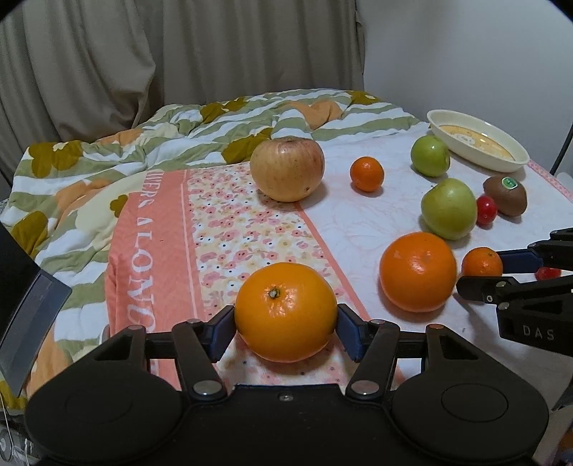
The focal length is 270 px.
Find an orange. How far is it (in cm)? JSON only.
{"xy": [285, 306], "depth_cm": 12.7}
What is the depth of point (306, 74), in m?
1.29
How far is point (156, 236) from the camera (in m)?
0.24
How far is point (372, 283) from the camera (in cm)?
19.6
